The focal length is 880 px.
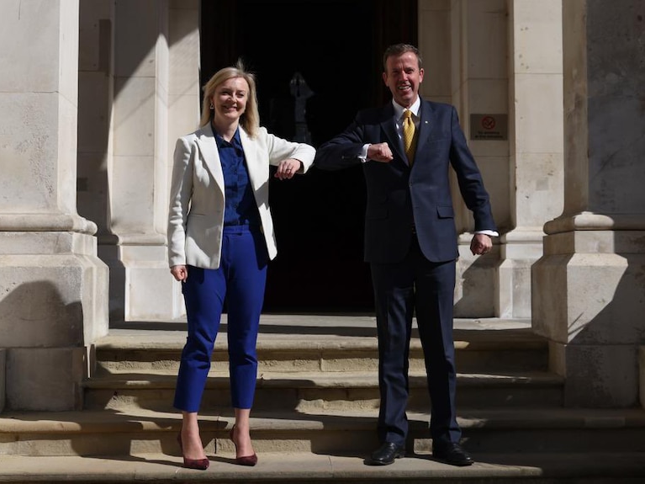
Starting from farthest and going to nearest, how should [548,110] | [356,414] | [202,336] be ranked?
[548,110] → [356,414] → [202,336]

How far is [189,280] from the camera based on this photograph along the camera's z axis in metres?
4.45

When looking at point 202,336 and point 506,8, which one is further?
point 506,8

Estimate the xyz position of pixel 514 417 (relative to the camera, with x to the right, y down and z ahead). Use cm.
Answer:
(110, 100, 502)

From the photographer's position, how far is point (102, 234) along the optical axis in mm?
7949

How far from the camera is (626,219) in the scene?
17.9ft

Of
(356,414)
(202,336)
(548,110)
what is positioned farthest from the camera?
(548,110)

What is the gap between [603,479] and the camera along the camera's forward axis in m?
4.53

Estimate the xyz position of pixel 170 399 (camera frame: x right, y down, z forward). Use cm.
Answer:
(-92, 95, 530)

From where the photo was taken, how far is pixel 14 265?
5.19 m

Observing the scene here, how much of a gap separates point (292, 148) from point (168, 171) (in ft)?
14.2

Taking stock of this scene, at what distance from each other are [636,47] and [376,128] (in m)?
1.99

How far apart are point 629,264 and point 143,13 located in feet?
17.2

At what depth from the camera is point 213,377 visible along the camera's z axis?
17.7 ft

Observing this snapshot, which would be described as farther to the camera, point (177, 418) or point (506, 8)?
point (506, 8)

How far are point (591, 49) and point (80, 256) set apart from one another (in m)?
3.46

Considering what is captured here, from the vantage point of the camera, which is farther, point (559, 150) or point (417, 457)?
point (559, 150)

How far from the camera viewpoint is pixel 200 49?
9562mm

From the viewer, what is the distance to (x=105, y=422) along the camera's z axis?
485 centimetres

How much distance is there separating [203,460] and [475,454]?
149 centimetres

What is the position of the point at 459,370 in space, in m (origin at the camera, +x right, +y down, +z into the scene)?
(0.89, 0.84, 5.72)

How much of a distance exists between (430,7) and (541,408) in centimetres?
522

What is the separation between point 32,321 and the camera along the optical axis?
205 inches
